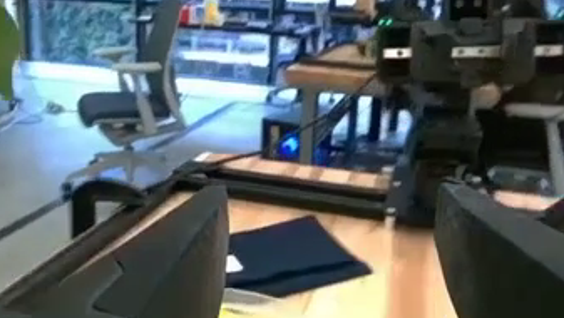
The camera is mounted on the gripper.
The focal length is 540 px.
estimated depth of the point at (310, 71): 200.3 centimeters
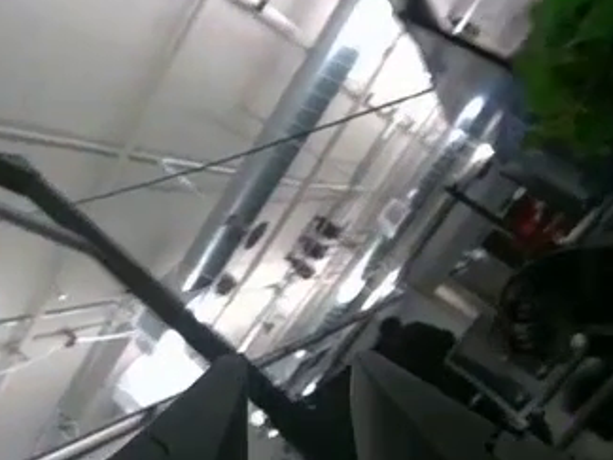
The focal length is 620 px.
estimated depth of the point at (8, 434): 357.4 centimeters
